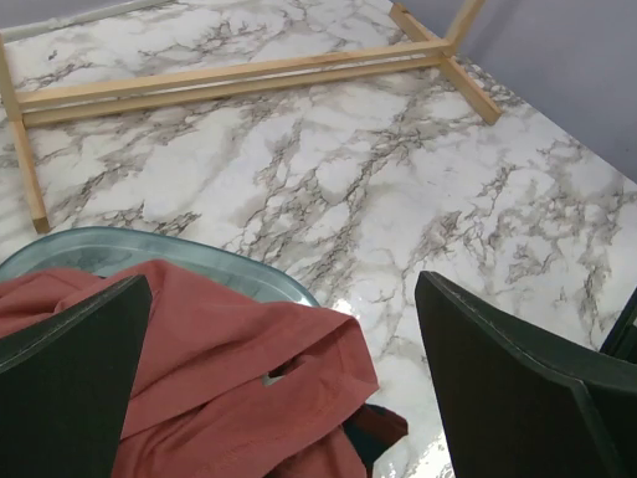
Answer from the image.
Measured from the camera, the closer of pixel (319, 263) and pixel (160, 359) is pixel (160, 359).
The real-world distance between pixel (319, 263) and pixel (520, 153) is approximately 37.4 centimetres.
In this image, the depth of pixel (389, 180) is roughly 59.0 centimetres.
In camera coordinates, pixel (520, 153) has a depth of 69.1 centimetres.
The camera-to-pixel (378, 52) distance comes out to 66.4 centimetres.
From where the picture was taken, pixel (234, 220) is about 49.8 centimetres away.
